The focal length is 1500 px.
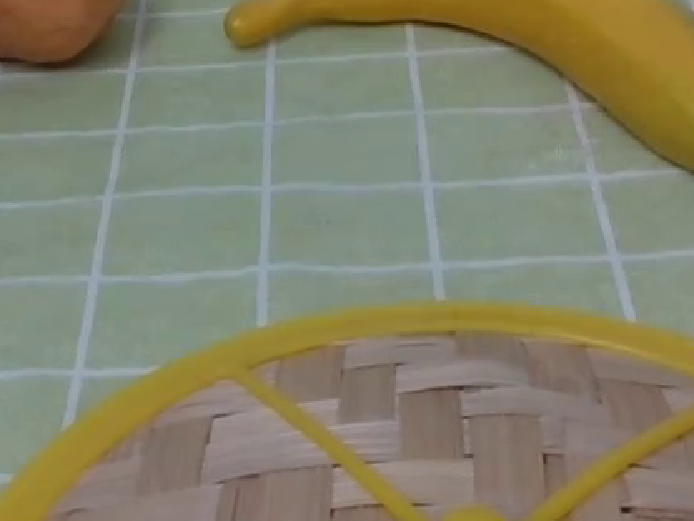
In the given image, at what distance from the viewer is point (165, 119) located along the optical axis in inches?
18.72

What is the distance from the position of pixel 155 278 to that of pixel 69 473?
93mm

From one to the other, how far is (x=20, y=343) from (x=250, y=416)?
86 millimetres

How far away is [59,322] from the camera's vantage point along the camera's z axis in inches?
15.51

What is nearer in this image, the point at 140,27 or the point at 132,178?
the point at 132,178

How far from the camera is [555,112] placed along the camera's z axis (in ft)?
1.518

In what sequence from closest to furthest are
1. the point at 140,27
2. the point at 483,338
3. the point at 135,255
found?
the point at 483,338 → the point at 135,255 → the point at 140,27

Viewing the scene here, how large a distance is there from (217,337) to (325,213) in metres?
0.060

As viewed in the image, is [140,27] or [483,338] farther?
[140,27]

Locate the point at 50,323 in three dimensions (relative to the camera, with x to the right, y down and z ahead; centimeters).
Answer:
(-7.9, 1.7, 39.4)

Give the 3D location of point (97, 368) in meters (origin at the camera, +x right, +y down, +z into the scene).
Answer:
(-0.064, 0.028, 0.378)

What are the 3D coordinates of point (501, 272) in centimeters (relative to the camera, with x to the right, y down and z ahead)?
(4.1, 0.3, 40.1)

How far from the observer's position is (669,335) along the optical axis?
353 millimetres

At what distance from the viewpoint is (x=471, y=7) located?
0.493m

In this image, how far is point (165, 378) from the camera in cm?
35.0

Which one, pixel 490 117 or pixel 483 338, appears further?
pixel 490 117

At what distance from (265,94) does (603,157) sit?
0.110 metres

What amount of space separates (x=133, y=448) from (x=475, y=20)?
0.223m

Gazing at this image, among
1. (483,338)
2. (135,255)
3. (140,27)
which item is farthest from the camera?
(140,27)

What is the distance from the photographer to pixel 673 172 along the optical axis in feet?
1.428

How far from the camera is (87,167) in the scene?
0.455 meters

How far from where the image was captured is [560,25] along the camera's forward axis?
46.7 cm

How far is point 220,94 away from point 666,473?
0.228 meters
